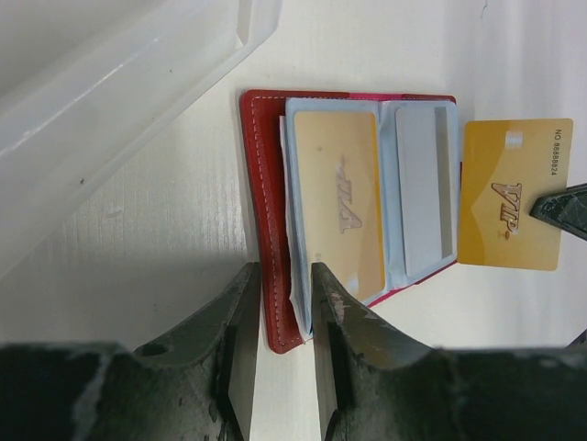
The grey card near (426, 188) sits 8.4in from the camera.
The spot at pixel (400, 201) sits 7.9in from the camera.
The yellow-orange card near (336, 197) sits 6.6in from the camera.
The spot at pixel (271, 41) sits 6.0in from the camera.
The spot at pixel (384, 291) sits 7.9in from the camera.
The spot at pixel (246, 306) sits 4.0in from the camera.
